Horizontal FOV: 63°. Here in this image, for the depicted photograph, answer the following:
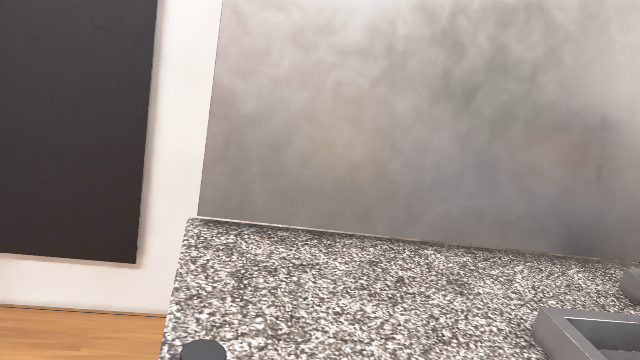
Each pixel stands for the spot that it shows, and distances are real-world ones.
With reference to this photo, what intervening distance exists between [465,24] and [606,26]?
12.27 inches

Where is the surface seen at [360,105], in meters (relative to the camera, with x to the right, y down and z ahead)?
(0.083, -0.152, 1.064)

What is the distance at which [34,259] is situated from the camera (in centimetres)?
214.8

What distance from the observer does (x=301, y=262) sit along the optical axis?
3.360 feet

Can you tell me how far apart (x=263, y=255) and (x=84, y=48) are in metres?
1.254

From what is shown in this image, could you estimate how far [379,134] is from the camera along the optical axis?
109.2cm

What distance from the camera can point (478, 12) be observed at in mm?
1037

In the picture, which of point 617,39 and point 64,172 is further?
point 64,172

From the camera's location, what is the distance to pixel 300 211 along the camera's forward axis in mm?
1123

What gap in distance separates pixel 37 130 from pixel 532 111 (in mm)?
1691

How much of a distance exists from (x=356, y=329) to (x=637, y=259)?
34.50 inches

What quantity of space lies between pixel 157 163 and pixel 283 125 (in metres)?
1.190

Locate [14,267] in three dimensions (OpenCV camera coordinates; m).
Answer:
(-1.260, 0.361, 2.147)

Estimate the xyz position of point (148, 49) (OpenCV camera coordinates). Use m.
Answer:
(-0.618, -0.471, 1.877)

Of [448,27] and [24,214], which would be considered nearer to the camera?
[448,27]

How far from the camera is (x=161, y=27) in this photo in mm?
1925

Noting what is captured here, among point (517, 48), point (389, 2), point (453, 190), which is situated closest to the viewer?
point (389, 2)

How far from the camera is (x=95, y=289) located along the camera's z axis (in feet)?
7.332

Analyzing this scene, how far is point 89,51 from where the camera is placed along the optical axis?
1850 millimetres

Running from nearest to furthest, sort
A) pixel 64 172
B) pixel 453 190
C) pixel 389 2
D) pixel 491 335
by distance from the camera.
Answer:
pixel 491 335, pixel 389 2, pixel 453 190, pixel 64 172

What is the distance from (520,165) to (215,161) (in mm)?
671

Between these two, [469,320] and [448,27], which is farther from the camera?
[448,27]

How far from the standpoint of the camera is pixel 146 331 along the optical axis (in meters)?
2.195
